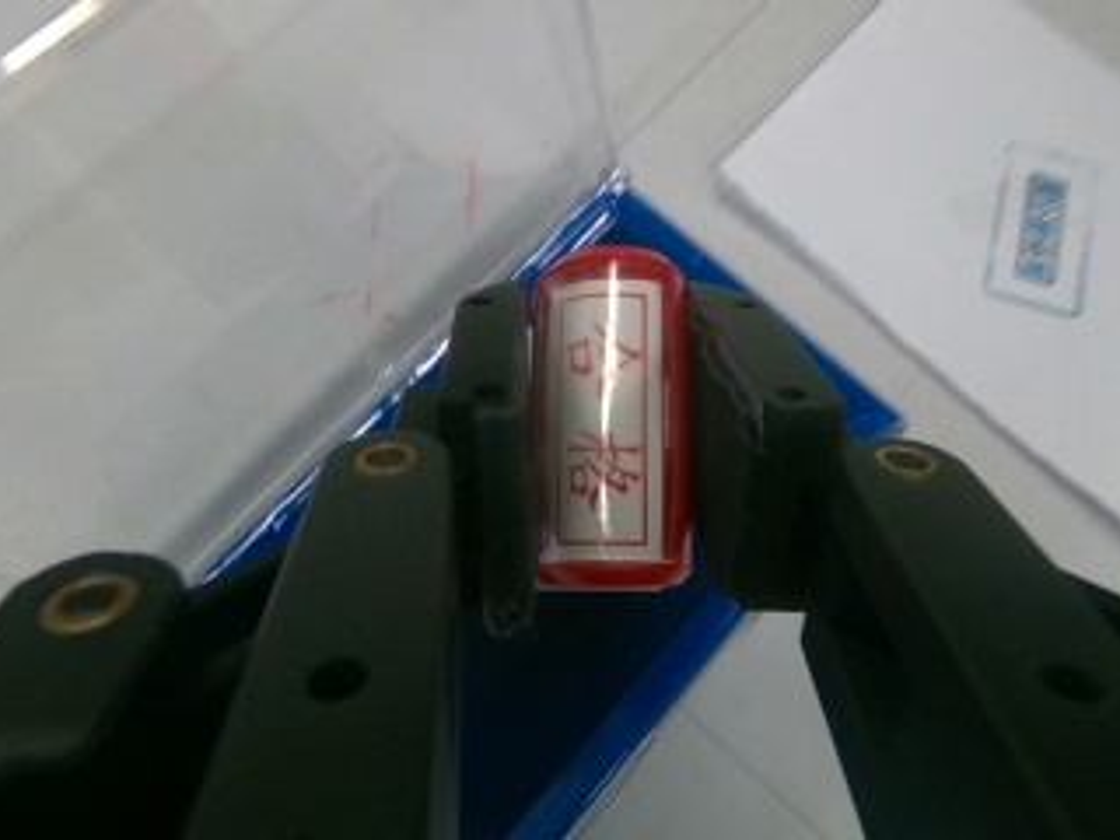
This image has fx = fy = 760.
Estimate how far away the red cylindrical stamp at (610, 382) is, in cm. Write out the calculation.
Actual size ~ 4.7 cm
Edges: (610, 246), (610, 586)
Size in the image = 586 - 246 = 340 px
Depth = focal length * actual size / size in the image = 760 * 4.7 / 340 = 10.5 cm
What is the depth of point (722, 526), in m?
0.09
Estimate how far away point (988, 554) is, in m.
0.07
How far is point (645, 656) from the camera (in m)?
0.15
